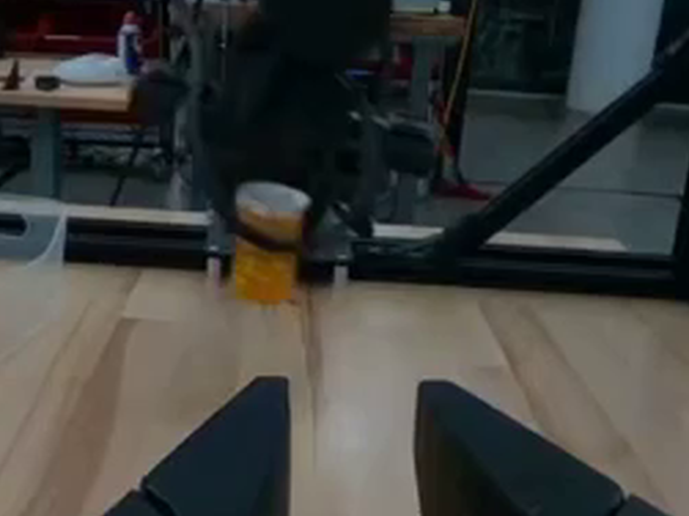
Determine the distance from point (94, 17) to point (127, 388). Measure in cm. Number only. 376.9
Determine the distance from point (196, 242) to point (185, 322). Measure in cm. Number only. 15.1
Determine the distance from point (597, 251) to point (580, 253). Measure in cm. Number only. 1.9
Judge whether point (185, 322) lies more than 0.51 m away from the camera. Yes.
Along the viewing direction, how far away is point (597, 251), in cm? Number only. 84.5
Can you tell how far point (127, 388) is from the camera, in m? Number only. 0.536
